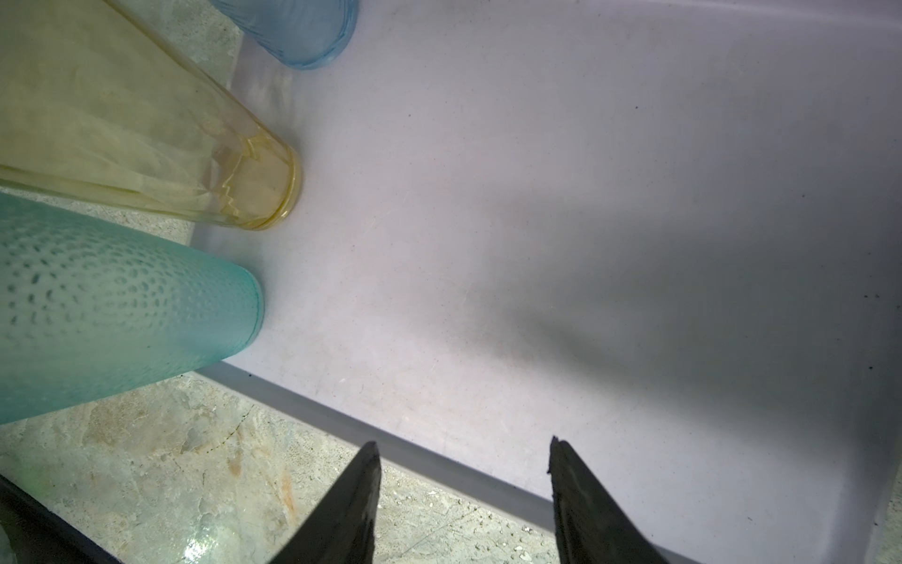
Figure out whether the blue tumbler seen at (302,29) lies left or right of the hand. Format: JSON
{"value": "left"}
camera to the blue tumbler seen at (302,29) distance pls
(in cm) Format: JSON
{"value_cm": 17.8}
Determine the lateral and vertical displacement of the end effector required to align it with the lavender tray seen at (537,245) in the gripper's frame. (in cm) Format: JSON Use signs: + is left and up.
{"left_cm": -4.3, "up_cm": 2.4}
How far apart are the jaw tips and the dotted teal tumbler seen at (122,302)? (in cm) Format: JSON
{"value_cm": 14.5}
